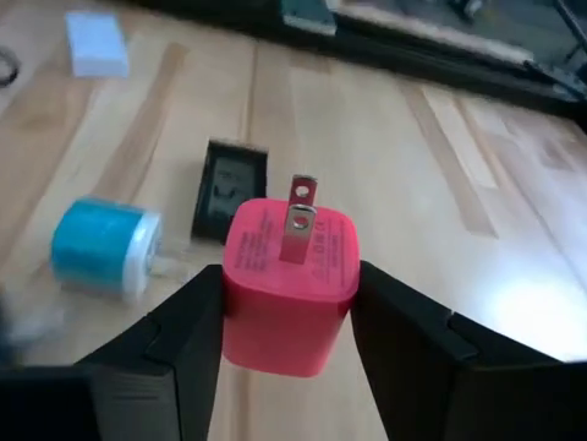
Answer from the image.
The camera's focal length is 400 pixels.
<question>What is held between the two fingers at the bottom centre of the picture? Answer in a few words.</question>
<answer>A pinkish-red plug-in power adapter</answer>
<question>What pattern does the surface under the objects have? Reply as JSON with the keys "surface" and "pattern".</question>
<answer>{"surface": "light wooden tabletop", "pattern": "wood grain in strips of lighter and darker brown"}</answer>
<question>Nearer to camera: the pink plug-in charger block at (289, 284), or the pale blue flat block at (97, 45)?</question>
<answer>the pink plug-in charger block</answer>
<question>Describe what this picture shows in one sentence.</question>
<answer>A gripper with two black fingers holds a pinkish-red plug-in adapter above a light wooden surface, with a blurry blue and white cylinder, a small black item and a pale blue block behind it.</answer>
